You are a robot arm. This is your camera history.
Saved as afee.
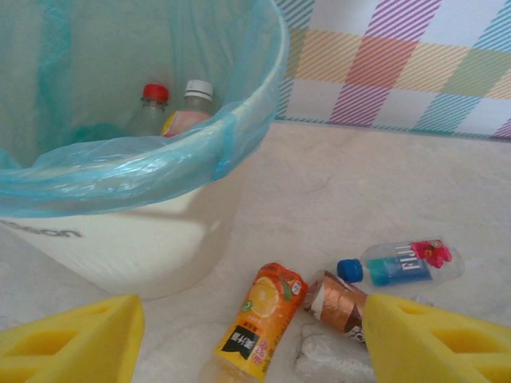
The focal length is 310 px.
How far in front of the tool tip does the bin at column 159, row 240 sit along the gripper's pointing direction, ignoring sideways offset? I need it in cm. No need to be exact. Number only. 12
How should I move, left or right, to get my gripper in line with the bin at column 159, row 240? left
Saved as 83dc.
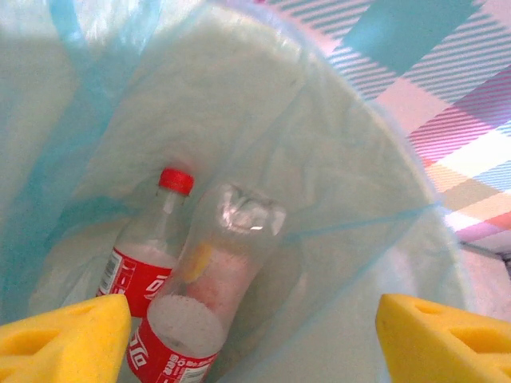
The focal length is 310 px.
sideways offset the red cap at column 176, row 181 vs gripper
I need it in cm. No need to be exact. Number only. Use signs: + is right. -7
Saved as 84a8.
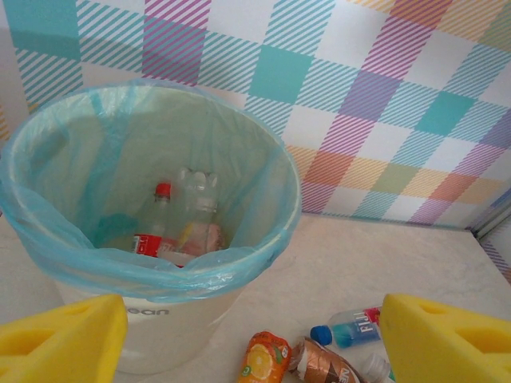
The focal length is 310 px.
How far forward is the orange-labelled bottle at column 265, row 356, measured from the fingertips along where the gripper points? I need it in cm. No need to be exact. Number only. 22
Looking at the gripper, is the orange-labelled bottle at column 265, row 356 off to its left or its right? right
